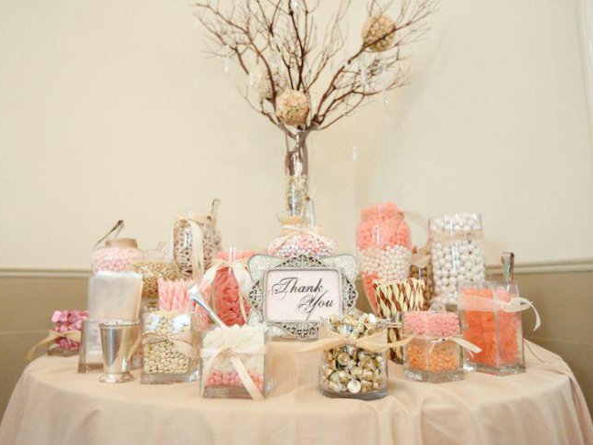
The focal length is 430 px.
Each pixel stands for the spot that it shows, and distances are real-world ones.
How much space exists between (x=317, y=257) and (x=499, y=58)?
42.1 inches

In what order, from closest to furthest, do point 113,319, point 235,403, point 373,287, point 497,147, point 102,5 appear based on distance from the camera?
1. point 235,403
2. point 113,319
3. point 373,287
4. point 497,147
5. point 102,5

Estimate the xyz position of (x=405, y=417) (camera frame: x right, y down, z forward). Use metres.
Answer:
(0.17, 0.30, 0.66)

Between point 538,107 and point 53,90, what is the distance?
6.13 ft

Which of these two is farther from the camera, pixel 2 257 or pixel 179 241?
pixel 2 257

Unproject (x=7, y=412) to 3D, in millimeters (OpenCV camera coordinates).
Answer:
(-619, 407, 918)

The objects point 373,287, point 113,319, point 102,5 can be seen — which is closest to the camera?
point 113,319

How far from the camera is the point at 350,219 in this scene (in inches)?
97.1

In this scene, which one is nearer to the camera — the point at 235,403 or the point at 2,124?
the point at 235,403

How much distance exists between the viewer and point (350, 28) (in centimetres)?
257

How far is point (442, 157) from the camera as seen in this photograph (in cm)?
178

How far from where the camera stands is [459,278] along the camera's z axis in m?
1.16

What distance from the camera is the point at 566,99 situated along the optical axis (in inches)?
51.1

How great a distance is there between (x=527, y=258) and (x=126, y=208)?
1.59 meters

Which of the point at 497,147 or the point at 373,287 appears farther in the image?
the point at 497,147

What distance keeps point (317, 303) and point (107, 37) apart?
5.57ft

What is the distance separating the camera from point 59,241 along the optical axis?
1765 millimetres

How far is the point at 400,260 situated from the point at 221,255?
0.50m

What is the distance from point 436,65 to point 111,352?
1.66 m

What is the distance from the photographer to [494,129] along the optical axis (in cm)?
154

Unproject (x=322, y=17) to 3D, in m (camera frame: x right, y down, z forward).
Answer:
(0.16, -1.24, 2.61)

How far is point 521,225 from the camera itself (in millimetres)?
1418

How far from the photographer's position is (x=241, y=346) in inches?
29.0
